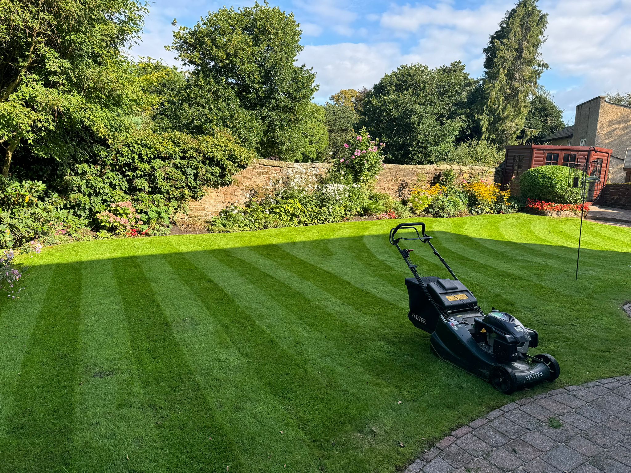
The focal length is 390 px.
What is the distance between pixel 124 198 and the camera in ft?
30.9

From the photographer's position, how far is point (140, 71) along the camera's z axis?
890 cm

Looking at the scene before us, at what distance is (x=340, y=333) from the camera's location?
4.61 m

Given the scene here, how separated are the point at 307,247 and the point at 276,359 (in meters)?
5.04

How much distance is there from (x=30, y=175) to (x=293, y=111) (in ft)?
45.4

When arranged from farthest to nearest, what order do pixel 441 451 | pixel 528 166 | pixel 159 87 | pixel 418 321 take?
1. pixel 159 87
2. pixel 528 166
3. pixel 418 321
4. pixel 441 451

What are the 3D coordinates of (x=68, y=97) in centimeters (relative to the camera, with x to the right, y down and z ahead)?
(-436, -245, 680)

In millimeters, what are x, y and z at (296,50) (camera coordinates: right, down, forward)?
(-988, -9873, 20422)

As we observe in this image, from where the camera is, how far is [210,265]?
23.6ft

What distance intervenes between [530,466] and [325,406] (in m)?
1.52

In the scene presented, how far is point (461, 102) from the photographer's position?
35.8m

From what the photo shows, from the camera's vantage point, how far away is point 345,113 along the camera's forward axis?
36750 millimetres

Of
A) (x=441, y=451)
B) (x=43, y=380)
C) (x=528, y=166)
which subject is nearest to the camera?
(x=441, y=451)

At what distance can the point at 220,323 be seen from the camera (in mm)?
4805

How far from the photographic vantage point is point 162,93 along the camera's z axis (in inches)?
950

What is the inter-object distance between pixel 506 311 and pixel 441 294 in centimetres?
190

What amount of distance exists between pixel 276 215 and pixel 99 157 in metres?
4.74

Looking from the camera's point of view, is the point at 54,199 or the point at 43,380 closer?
the point at 43,380

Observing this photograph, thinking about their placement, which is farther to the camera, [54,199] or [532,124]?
[532,124]

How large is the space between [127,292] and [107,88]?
4.23 m

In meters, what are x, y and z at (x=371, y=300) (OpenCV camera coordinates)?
(0.83, 0.95, 5.71)

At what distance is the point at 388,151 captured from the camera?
24.9 m

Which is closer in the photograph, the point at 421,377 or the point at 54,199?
the point at 421,377
